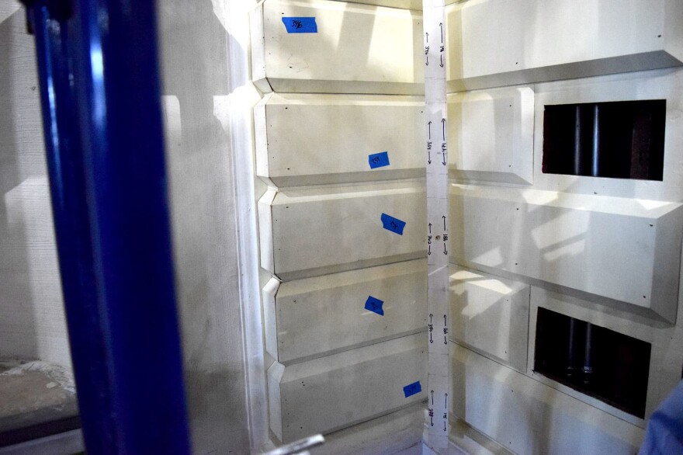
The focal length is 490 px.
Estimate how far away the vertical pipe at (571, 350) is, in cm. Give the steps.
Endpoints: (574, 318), (570, 376)
Real span ~ 19.0 cm
Span in the image = sqrt((574 - 570)**2 + (376 - 318)**2) = 58 px
Depth = focal length * real span / span in the image = 490 * 19.0 / 58 = 160.5 cm
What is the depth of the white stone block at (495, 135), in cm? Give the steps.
Endpoints: (490, 89), (490, 182)
Real span ~ 32.2 cm
Span in the image = 182 - 89 = 93 px
Depth = focal length * real span / span in the image = 490 * 32.2 / 93 = 169.7 cm
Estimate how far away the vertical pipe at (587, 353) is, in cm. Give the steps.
Endpoints: (586, 323), (587, 384)
Real span ~ 19.2 cm
Span in the image = sqrt((587 - 586)**2 + (384 - 323)**2) = 61 px
Depth = focal length * real span / span in the image = 490 * 19.2 / 61 = 154.2 cm
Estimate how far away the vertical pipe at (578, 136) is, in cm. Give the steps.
Endpoints: (578, 106), (577, 175)
Real span ~ 21.4 cm
Span in the image = sqrt((578 - 577)**2 + (175 - 106)**2) = 69 px
Depth = focal length * real span / span in the image = 490 * 21.4 / 69 = 152.0 cm
